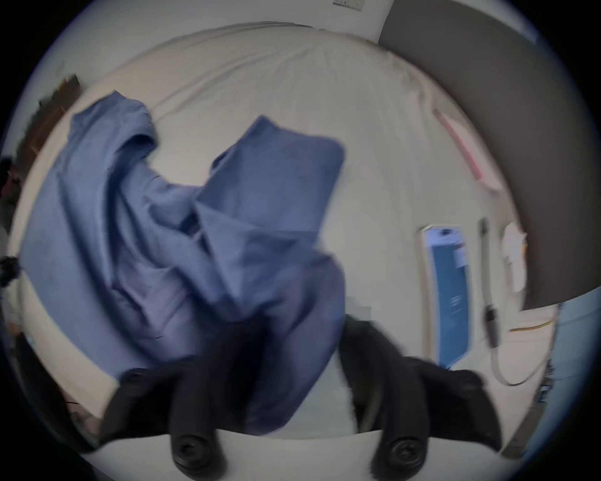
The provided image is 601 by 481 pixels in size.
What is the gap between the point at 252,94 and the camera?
0.180m

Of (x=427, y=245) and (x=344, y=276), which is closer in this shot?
(x=344, y=276)

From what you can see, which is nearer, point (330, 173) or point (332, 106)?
point (330, 173)

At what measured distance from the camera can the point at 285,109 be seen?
17.9 cm

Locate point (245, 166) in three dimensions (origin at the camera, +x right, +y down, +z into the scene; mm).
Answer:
(-52, -70, 153)

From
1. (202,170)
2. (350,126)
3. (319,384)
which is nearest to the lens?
(319,384)

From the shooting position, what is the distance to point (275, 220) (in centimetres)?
14.6

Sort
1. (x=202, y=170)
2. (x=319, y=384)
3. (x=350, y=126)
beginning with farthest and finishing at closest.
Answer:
(x=350, y=126)
(x=202, y=170)
(x=319, y=384)

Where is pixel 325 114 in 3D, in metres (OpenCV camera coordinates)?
(0.032, -0.161, 0.188)

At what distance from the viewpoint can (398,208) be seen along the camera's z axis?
0.169 m

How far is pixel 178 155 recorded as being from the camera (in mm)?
143

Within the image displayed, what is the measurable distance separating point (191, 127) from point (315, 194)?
167 millimetres

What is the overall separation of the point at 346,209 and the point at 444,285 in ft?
0.469

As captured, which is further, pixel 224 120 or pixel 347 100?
pixel 347 100

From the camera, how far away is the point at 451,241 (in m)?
0.170

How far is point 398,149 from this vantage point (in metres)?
0.196

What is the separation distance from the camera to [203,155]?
0.483 feet

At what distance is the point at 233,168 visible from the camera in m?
0.147

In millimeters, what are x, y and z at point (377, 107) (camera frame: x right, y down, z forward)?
(127, -220, 221)

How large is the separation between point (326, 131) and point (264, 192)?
0.108 meters

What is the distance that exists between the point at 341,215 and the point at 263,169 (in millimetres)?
85

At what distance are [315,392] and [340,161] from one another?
0.223 metres

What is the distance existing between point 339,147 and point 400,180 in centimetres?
8.2
